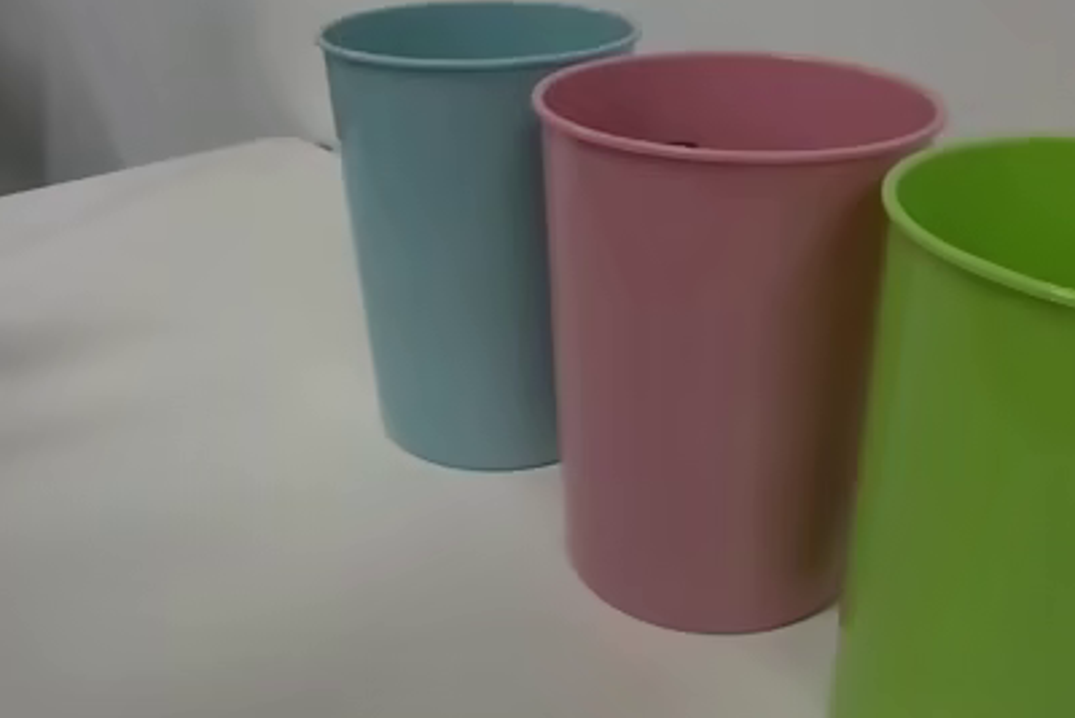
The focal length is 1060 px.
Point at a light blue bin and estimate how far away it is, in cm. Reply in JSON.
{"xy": [439, 138], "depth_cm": 48.4}
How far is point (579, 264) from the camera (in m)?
0.411
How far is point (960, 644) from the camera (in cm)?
33.6
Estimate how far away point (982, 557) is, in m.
0.316
